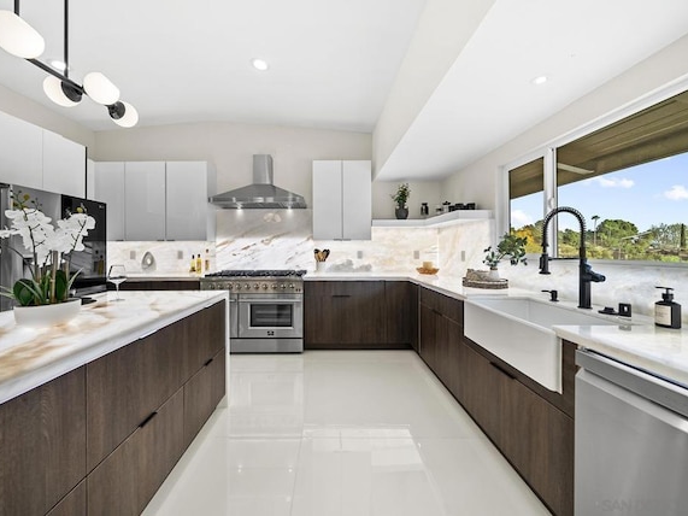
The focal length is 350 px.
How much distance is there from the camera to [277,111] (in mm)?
4206

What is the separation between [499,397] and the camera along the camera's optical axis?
195cm

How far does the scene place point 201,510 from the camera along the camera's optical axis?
5.10 feet

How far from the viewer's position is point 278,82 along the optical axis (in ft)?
11.4

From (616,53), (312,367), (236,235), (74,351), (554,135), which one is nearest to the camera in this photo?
(74,351)

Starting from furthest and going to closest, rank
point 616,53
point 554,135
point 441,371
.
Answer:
1. point 441,371
2. point 554,135
3. point 616,53

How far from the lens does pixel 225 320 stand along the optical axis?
2.59m

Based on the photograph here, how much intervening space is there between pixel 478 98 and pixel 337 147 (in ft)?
8.99

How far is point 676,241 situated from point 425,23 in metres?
1.85

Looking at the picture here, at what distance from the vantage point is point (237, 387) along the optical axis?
296 centimetres

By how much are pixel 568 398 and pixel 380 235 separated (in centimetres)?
349

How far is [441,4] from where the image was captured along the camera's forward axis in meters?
1.95

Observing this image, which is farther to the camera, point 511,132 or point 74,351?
point 511,132

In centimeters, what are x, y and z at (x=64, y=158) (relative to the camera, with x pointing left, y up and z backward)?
(256, 91, -315)

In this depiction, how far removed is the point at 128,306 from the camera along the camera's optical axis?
1770mm

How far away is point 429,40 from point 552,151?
4.11 ft

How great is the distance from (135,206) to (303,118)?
2.30m

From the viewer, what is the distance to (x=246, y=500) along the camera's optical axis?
163 centimetres

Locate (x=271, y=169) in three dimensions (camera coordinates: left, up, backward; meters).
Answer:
(0.94, 1.15, -4.55)

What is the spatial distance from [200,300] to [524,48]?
2084 mm

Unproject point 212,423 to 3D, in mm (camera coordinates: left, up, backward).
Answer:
(878, -1103, -2321)

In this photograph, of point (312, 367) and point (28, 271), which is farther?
point (312, 367)

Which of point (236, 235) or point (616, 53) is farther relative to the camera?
point (236, 235)
